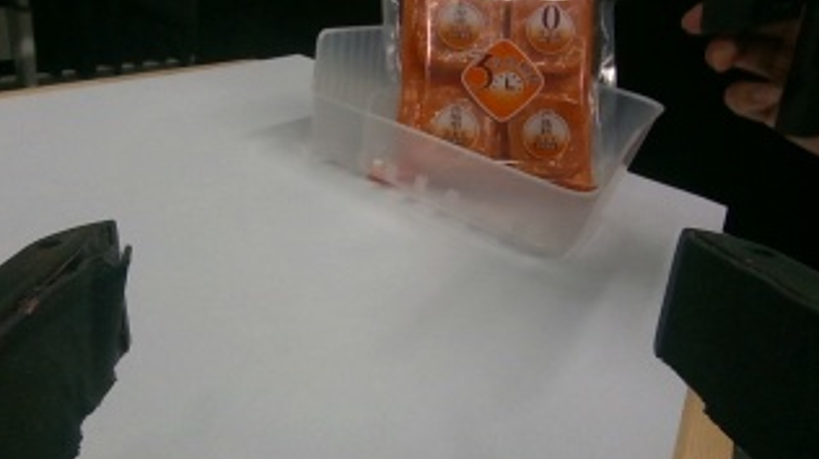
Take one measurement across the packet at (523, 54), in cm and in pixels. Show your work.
True size: about 16.4 cm
Edge pixels: (390, 54), (612, 54)
Apparent size = 612 - 390 = 222 px
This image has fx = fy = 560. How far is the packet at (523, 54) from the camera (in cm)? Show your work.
Distance from the camera = focal length * true size / apparent size = 560 * 16.4 / 222 = 41.4 cm
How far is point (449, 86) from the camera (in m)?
0.42
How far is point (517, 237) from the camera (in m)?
0.37
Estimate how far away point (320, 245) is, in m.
0.34
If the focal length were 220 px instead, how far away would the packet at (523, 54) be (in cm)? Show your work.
Distance from the camera = focal length * true size / apparent size = 220 * 16.4 / 222 = 16.3 cm
